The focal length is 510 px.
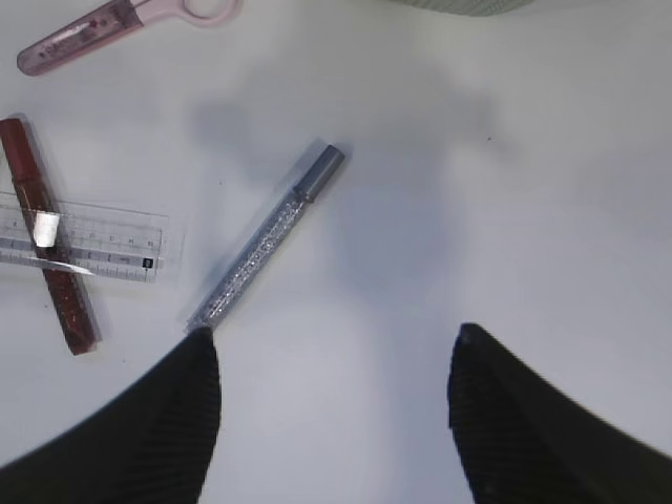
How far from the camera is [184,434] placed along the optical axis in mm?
93

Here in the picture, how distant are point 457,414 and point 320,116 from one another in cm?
20.5

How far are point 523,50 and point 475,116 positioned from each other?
0.044m

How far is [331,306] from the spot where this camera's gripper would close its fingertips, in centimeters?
17.2

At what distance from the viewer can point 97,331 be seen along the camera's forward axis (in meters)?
0.288

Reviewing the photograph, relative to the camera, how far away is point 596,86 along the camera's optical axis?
29.1 centimetres

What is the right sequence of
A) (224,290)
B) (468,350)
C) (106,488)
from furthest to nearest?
(224,290) > (468,350) > (106,488)

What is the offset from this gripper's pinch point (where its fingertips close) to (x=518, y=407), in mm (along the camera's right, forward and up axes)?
(30, -38, -3)

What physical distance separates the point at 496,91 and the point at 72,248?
0.248m

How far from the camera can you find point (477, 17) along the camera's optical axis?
0.941 feet

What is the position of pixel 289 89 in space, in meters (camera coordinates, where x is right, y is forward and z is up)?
(-0.027, 0.285, 0.079)

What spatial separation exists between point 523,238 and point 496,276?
1.04 inches

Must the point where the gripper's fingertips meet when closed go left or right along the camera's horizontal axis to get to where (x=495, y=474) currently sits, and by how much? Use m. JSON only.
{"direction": "right", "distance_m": 0.029}

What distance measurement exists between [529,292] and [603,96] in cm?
11.8

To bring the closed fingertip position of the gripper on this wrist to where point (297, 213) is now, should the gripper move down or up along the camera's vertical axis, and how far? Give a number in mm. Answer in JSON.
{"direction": "up", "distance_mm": 36}

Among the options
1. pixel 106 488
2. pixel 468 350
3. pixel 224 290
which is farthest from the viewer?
pixel 224 290

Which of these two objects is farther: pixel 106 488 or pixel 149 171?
pixel 149 171

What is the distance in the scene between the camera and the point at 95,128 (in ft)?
0.924

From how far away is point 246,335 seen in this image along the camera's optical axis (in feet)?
0.956

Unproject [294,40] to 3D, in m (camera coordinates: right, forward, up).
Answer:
(-0.024, 0.283, 0.105)

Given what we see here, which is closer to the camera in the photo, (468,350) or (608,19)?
(468,350)

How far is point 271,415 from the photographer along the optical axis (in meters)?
0.294

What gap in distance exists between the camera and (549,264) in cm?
29.6

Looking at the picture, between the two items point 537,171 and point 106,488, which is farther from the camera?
point 537,171

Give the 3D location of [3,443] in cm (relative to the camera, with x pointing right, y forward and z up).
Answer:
(-18.7, 28.9, -11.8)

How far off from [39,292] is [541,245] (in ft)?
0.922

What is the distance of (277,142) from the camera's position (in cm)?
28.6
